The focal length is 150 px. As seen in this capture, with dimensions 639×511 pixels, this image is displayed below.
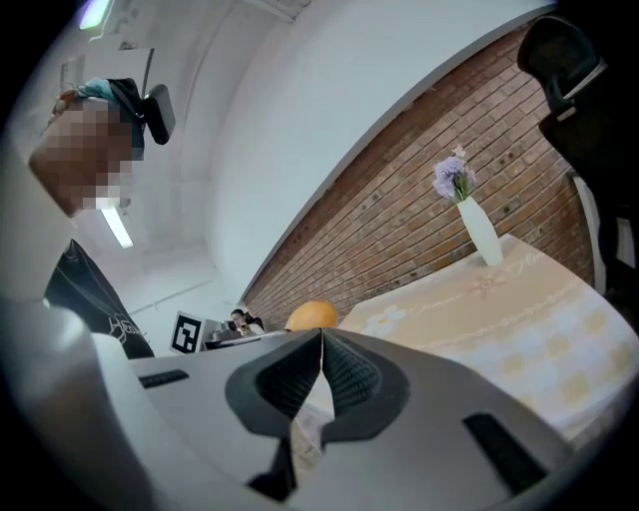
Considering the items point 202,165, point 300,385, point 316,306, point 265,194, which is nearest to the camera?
point 300,385

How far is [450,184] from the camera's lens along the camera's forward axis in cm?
30.8

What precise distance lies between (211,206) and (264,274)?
5.015 feet

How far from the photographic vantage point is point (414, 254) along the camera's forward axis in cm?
71.9

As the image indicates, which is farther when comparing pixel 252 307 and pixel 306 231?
pixel 252 307

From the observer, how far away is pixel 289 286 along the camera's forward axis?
1.55 meters

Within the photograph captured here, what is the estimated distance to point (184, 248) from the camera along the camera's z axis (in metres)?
2.67

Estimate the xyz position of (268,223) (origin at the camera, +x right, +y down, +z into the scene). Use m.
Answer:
(-0.448, -0.267, 1.202)

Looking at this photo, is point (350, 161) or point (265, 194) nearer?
point (350, 161)

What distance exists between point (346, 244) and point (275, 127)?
0.97m

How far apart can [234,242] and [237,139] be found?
3.971ft

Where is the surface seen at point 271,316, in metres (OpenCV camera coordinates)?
(-0.776, 0.946, 2.147)

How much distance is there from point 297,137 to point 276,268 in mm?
1256

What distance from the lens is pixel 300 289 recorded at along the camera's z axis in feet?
4.74

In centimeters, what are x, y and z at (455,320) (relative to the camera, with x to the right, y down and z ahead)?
(31.0, 15.3, 26.5)

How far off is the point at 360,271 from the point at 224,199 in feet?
6.06

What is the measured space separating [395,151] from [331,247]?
0.70m

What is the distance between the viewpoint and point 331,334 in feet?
0.32

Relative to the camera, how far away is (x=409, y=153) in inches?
23.01

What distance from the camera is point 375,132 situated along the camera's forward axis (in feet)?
1.92

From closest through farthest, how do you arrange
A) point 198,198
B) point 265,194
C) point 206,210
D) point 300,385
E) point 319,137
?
point 300,385, point 319,137, point 265,194, point 198,198, point 206,210

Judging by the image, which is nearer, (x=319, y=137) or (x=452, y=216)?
(x=452, y=216)

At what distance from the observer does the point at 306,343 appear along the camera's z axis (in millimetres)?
86
